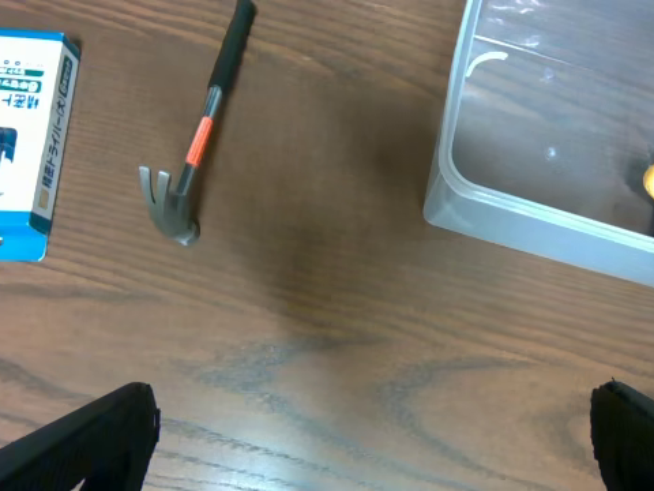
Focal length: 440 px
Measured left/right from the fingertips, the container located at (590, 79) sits 17.2 cm to the right.
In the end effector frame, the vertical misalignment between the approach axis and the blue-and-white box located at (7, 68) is 5.1 cm up.
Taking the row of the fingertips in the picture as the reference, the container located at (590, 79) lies above it.
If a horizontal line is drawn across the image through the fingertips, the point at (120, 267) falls above it.
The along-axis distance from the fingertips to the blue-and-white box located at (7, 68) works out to 22.7 cm.
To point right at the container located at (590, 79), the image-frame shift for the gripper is up.
